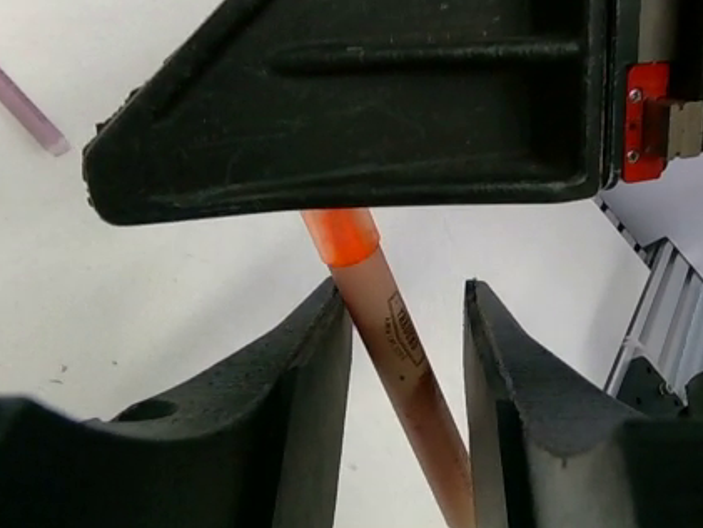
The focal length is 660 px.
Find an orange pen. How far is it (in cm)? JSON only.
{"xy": [344, 234], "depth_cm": 12.4}
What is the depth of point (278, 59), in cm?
10.0
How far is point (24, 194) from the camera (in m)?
0.34
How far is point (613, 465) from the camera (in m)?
0.04
